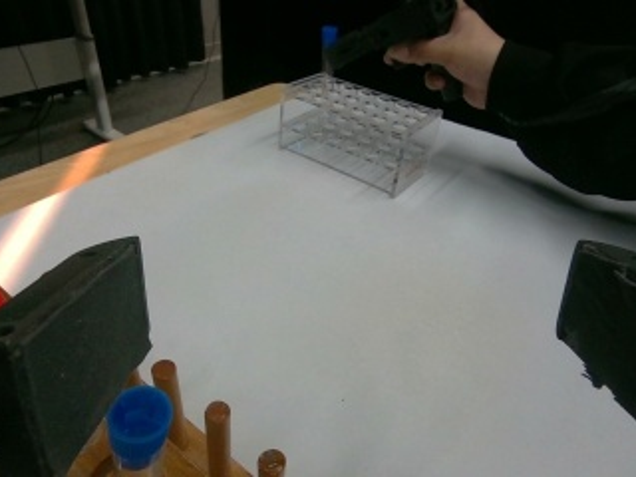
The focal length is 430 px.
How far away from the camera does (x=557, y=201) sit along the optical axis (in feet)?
1.530

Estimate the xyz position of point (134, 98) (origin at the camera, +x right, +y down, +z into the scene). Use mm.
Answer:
(-938, -715, 2182)

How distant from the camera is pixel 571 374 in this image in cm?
28.8

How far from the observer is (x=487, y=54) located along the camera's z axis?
1.338 ft

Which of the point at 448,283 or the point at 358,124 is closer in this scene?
the point at 448,283

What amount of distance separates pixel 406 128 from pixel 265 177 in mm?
151

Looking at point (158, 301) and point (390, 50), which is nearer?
point (158, 301)

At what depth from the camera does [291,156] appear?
1.633ft

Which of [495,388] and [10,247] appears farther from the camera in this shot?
[10,247]

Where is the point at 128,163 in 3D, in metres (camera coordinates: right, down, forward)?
(-0.219, -0.086, 0.494)

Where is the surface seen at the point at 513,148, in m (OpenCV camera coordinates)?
(0.255, -0.118, 0.564)

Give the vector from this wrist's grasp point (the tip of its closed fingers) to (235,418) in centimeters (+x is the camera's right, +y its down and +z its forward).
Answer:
(-5.5, 9.4, 12.9)

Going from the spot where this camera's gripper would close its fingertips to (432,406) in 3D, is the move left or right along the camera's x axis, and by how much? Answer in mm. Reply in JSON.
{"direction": "right", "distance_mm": 61}

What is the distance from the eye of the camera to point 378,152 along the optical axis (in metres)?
0.488

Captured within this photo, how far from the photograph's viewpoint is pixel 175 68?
2.535 metres

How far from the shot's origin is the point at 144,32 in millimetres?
2250

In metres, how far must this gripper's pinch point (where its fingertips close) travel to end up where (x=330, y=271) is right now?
0.235

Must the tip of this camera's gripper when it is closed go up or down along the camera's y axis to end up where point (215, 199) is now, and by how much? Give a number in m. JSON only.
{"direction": "up", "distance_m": 0.045}

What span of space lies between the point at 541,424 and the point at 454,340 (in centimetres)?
7.1

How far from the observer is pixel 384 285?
34.0 centimetres

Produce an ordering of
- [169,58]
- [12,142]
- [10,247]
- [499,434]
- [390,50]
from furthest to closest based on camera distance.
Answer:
[169,58]
[12,142]
[390,50]
[10,247]
[499,434]

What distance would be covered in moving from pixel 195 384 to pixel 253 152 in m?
0.304

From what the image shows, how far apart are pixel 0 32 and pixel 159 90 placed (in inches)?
28.20

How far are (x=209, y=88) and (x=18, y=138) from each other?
3.219 feet

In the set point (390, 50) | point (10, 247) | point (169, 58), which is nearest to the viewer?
point (10, 247)

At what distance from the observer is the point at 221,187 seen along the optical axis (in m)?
0.432

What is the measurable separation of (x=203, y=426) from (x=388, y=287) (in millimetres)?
169
